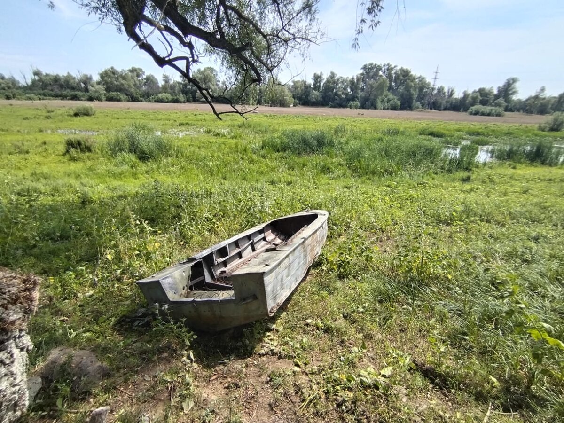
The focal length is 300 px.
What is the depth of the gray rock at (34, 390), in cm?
248.6
